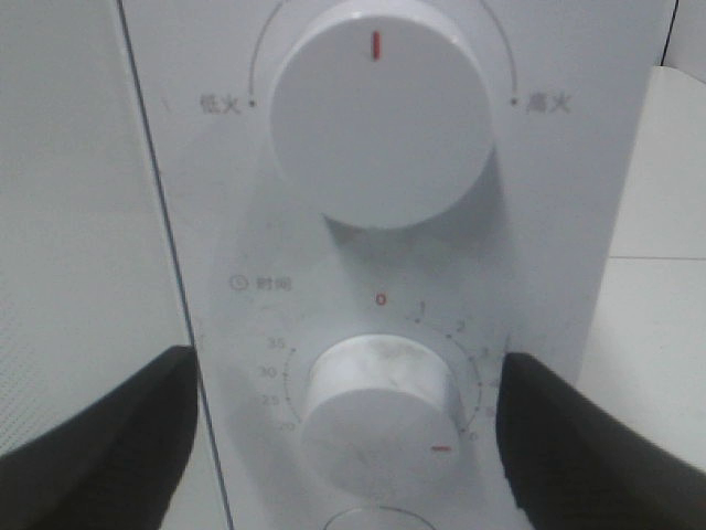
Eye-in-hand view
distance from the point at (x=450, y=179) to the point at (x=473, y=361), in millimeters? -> 55 mm
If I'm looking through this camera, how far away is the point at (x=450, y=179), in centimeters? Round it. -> 9 cm
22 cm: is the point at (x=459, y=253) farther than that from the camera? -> No
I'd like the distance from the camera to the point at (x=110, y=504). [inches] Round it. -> 3 in
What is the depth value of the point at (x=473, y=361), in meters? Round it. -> 0.13 m
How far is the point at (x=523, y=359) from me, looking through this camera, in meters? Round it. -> 0.12 m
